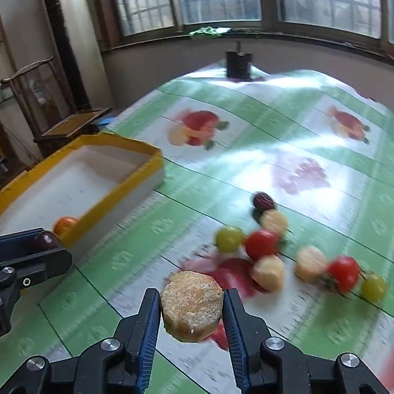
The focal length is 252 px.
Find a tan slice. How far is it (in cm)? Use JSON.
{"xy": [192, 305], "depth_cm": 11.0}
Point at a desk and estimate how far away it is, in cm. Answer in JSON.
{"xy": [266, 139], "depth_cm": 35.5}
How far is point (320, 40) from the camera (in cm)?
80.1
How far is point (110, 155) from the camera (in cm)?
36.6
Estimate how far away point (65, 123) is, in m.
1.469
